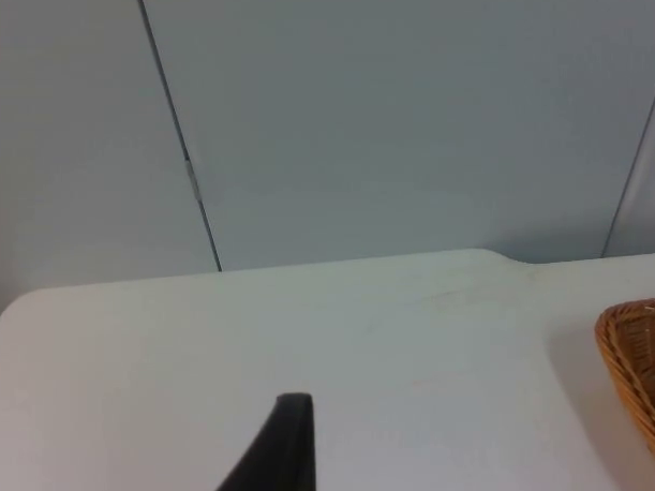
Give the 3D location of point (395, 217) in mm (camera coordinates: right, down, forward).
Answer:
(67, -28, 649)

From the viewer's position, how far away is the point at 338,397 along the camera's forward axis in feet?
1.859

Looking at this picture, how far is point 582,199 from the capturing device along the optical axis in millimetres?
654

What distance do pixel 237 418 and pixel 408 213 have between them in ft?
0.833

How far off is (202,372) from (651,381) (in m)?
0.385

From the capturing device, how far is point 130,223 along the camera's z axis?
2.030 feet

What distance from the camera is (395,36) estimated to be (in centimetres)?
50.7

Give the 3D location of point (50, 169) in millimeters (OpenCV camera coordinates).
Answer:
(-234, -64, 564)

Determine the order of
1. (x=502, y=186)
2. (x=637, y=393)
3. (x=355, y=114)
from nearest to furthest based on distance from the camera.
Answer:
(x=637, y=393) → (x=355, y=114) → (x=502, y=186)

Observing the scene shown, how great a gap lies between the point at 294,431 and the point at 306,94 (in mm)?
467

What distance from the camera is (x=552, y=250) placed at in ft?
2.307

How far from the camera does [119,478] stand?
52.1 cm

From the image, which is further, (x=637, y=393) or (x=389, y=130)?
(x=389, y=130)

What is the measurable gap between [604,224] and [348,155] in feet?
0.943

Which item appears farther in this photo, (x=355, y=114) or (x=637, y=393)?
(x=355, y=114)

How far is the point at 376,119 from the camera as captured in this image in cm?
56.2

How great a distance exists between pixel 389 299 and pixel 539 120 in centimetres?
21.5

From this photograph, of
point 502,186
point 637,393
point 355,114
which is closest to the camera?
point 637,393

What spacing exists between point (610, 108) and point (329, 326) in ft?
1.037

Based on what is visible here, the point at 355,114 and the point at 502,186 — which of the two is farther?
the point at 502,186

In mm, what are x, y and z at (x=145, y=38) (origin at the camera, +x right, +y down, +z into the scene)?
(-133, -151, 486)

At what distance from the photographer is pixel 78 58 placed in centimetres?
49.2

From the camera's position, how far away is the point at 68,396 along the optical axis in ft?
1.907
